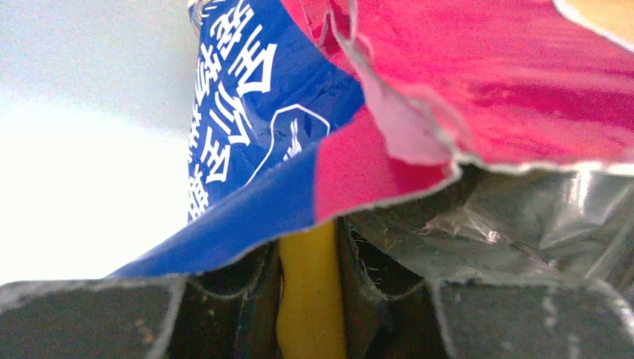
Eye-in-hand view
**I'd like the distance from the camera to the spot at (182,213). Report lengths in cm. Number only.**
20.8

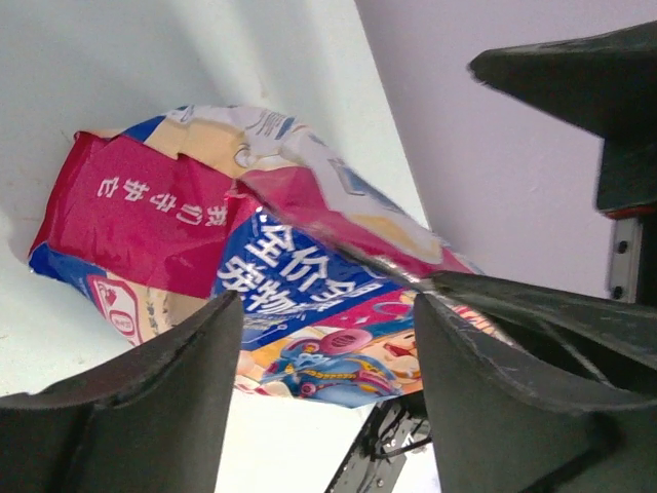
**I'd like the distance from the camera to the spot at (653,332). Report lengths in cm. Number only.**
12.7

